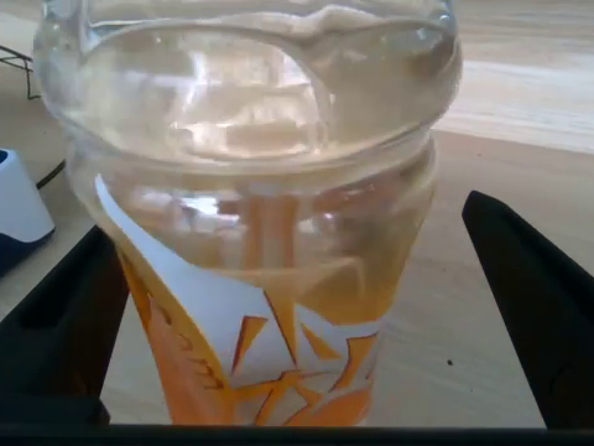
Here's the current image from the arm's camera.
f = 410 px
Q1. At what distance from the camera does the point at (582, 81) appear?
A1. 36.0 centimetres

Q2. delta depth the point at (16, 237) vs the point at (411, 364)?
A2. 3.5 centimetres

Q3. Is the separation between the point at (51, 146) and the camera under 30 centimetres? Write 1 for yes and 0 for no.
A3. 0

